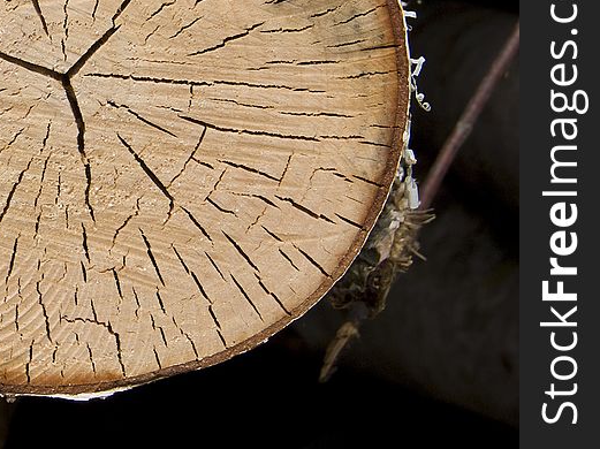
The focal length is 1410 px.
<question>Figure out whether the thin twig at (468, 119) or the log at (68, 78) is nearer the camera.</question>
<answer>log</answer>
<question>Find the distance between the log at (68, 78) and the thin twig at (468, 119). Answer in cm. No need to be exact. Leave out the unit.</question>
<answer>21</answer>
